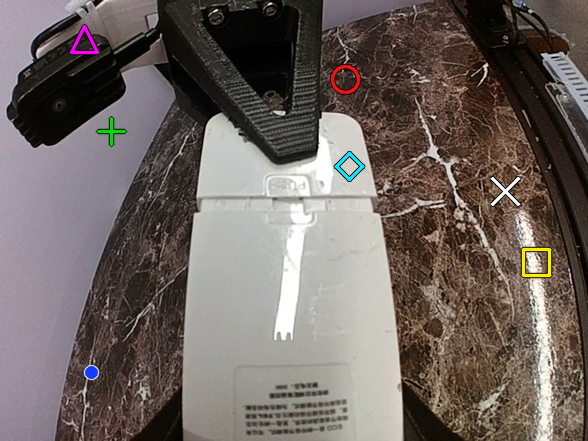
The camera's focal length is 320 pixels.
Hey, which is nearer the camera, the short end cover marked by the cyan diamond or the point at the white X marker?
short end cover marked by the cyan diamond
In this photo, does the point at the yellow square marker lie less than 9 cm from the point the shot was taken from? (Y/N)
N
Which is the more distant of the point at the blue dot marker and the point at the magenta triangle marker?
point at the blue dot marker
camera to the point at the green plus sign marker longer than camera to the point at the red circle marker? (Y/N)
Y
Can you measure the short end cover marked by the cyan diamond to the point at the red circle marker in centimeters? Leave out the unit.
43.0
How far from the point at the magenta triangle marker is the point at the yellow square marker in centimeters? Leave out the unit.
34.0
